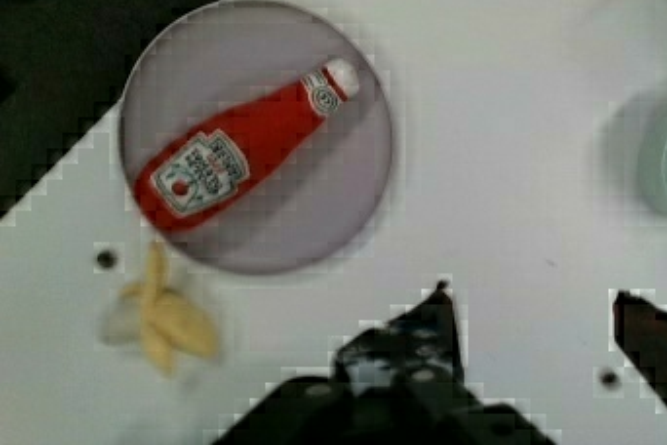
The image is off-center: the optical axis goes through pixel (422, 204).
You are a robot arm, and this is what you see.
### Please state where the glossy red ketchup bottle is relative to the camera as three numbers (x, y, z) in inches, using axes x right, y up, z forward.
(-6.1, 1.8, 19.5)

